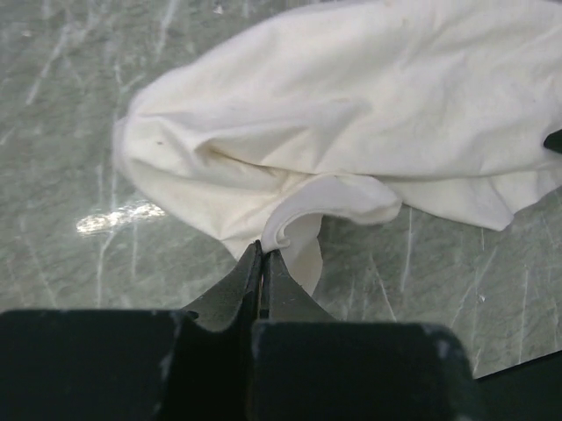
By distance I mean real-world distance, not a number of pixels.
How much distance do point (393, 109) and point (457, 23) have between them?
10.0 cm

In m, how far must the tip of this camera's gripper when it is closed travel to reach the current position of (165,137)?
0.133

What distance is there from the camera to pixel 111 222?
311mm

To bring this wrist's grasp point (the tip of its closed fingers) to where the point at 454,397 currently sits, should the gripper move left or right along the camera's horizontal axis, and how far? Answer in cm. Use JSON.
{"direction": "right", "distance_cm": 2.1}

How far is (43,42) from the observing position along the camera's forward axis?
31.4cm

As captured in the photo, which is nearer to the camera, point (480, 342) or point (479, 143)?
point (479, 143)

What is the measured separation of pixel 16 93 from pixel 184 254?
0.213m

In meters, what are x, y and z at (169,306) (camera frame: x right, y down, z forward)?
(-0.100, 0.086, 0.312)

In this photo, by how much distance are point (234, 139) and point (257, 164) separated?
0.031 meters

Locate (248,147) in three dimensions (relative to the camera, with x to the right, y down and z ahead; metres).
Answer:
(-0.023, -0.048, 0.252)

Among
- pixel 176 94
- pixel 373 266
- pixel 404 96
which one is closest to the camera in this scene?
pixel 176 94

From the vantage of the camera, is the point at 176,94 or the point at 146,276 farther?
the point at 146,276

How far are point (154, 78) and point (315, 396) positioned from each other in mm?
346

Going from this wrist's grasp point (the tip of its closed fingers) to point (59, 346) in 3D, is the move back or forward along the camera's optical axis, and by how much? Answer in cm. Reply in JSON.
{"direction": "back", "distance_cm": 11.7}

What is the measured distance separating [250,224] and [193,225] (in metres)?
0.048

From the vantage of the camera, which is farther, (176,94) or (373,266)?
(373,266)

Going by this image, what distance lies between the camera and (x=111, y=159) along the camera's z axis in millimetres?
314

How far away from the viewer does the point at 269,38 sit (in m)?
0.261

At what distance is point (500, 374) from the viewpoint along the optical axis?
333 millimetres

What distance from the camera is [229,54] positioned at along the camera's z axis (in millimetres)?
251

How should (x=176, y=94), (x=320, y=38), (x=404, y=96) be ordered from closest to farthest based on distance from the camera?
(x=176, y=94) → (x=320, y=38) → (x=404, y=96)

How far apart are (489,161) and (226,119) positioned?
0.245 meters

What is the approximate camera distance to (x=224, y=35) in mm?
329

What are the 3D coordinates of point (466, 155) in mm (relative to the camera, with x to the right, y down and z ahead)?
(170, -52, 311)

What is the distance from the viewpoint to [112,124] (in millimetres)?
316

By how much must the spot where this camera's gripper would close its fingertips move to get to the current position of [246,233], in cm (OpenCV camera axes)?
(-2.2, 0.0, 13.5)

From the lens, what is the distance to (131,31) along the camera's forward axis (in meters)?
0.321
